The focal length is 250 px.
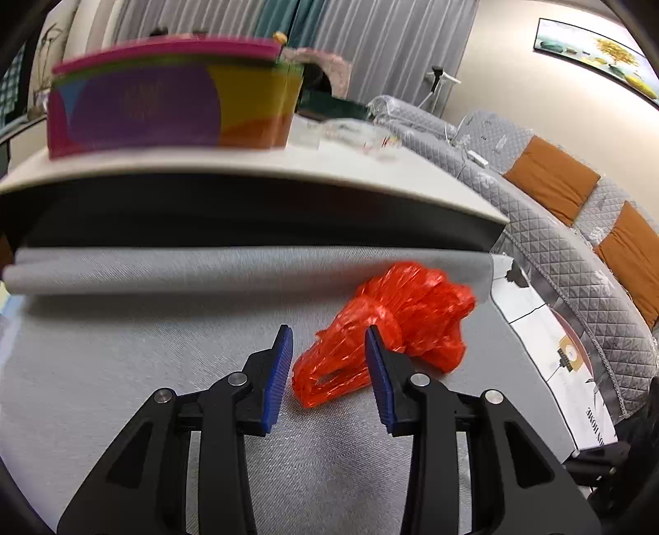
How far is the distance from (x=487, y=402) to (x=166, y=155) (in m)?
0.216

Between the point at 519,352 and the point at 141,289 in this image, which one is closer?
the point at 141,289

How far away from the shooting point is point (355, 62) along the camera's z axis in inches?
59.36

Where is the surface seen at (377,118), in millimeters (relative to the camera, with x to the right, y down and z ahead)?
(308, -961, 1405)

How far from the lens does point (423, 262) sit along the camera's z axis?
0.725ft

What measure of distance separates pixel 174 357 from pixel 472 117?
2170mm

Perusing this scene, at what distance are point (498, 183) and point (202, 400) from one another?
103.5 cm

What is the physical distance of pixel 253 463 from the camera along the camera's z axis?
10.4cm

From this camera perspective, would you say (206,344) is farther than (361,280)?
No

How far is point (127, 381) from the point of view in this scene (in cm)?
10.9

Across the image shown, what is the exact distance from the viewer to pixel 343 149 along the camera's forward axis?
0.254m

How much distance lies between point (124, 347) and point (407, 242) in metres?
0.251

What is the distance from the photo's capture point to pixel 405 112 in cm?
139.8

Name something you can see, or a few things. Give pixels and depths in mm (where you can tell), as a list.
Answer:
- colourful box [165, 107]: 125 mm
- crumpled red plastic bag [396, 325]: 150 mm
- grey quilted sofa [577, 255]
- white printed sheet [552, 354]

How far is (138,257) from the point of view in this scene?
12.8 centimetres

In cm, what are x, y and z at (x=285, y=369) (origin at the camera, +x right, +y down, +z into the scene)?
(-1.9, 4.2, 9.9)

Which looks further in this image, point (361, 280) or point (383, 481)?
point (361, 280)

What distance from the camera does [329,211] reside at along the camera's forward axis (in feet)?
0.616
